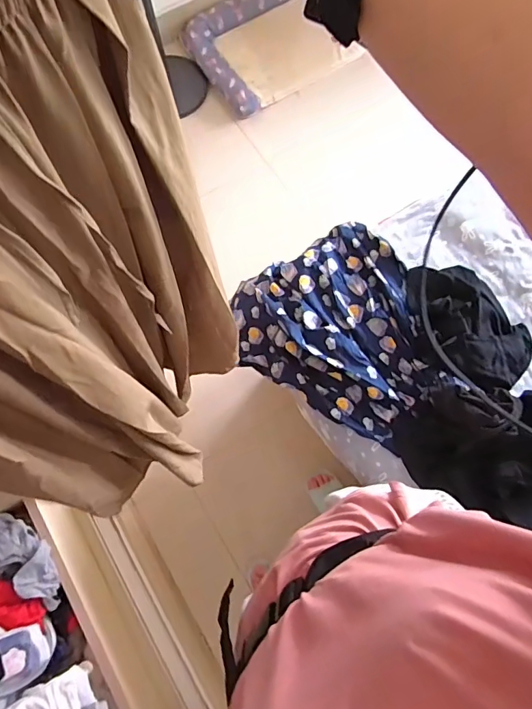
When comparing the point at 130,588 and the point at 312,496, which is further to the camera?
the point at 312,496

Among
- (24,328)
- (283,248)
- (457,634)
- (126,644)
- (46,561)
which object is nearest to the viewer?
(457,634)

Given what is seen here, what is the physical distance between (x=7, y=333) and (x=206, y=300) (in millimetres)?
308

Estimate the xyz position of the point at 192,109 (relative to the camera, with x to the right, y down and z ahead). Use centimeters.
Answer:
(-28.7, -97.2, 181.1)

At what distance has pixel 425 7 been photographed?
18.6 centimetres

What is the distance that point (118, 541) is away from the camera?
112.5 centimetres

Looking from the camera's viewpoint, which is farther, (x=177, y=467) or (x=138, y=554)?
(x=138, y=554)

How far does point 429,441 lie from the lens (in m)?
0.851

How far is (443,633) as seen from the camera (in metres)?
0.208

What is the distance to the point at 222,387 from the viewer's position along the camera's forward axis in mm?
1361

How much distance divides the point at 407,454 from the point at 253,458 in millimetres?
593

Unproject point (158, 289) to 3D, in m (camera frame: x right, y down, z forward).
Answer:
(-0.123, -0.074, 0.524)

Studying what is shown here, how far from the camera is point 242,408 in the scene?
4.476 feet

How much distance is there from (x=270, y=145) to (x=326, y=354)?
1.135m

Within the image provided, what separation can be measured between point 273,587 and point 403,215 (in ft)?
3.029

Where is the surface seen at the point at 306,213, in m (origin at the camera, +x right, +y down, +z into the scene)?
(0.158, -0.545, 1.743)

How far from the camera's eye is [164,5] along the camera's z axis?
1699 millimetres

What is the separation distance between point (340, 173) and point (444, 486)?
113.9 cm

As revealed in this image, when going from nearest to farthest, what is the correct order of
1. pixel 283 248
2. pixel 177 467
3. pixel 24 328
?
pixel 24 328 < pixel 177 467 < pixel 283 248

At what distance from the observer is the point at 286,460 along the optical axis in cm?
134.5

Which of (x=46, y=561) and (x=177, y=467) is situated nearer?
(x=177, y=467)

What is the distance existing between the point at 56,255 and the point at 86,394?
14.2cm

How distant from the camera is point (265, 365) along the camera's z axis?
0.963 metres
